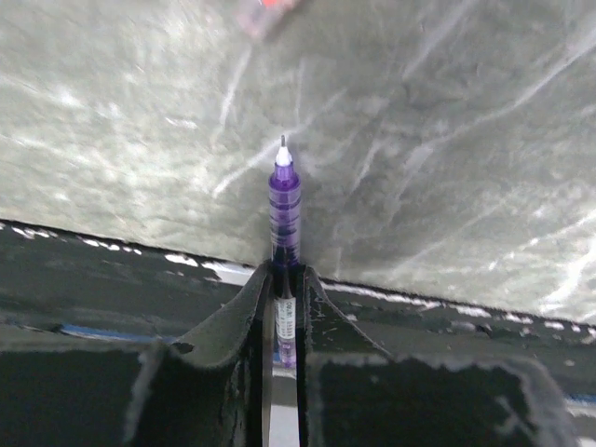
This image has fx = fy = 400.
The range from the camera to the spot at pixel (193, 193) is 12.6 centimetres.
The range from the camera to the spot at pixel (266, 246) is 14.3 centimetres.
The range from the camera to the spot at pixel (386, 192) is 12.3 centimetres.
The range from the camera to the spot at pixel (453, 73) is 9.6 centimetres.
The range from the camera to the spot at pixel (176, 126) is 10.9 centimetres.
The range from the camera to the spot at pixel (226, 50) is 9.4 centimetres.
